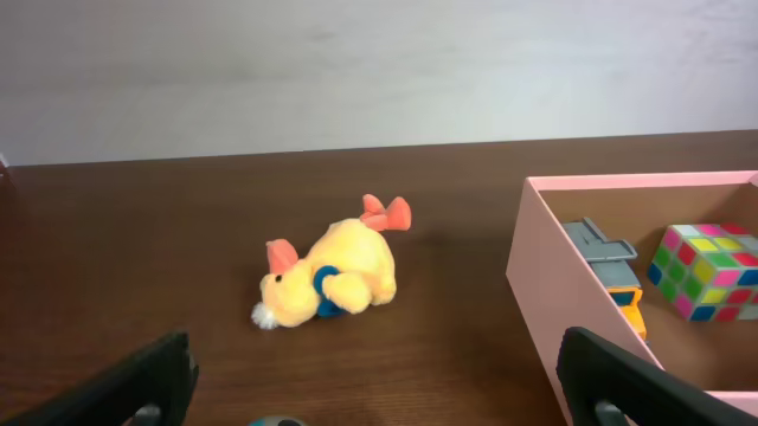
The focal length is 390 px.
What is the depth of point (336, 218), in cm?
45.1
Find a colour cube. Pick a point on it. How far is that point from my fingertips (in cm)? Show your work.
Where the fingertips would meet: at (377, 350), depth ≈ 9.5 cm
Colour cube: at (704, 268), depth ≈ 29.2 cm
Forward = object depth - fingertip depth = 29.2 - 9.5 = 19.7 cm
Right of the fingertips ≈ 24.9 cm
Down from the fingertips ≈ 0.8 cm
Distance = √(forward² + right² + down²) = √(19.7² + 24.9² + 0.8²) = 31.8 cm
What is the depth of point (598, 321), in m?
0.211
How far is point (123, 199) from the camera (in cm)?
50.8
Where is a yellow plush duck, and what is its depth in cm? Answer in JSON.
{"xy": [325, 284], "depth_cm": 29.6}
